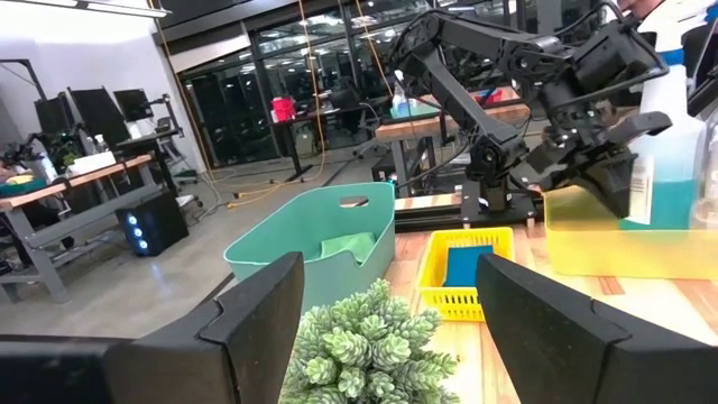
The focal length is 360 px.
* **the point at x=110, y=108 depth estimate:** 3.61 m
* **the point at x=108, y=245 z-depth:** 3.97 m
* **further back: the point at x=686, y=194 or the point at x=238, y=173:** The point at x=238, y=173
